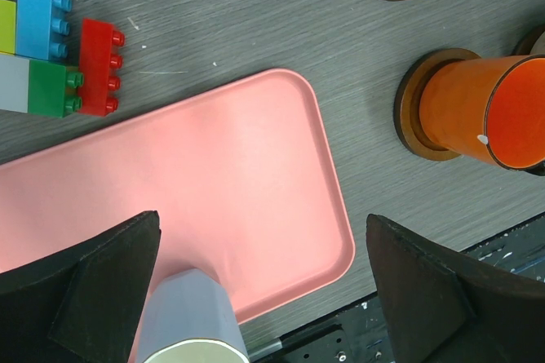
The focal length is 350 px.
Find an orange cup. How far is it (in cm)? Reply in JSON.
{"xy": [499, 102], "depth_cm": 27.1}
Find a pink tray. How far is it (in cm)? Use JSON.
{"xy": [218, 161], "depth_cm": 31.1}
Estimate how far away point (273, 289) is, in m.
0.363
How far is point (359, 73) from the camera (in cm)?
32.2
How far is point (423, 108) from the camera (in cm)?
32.7
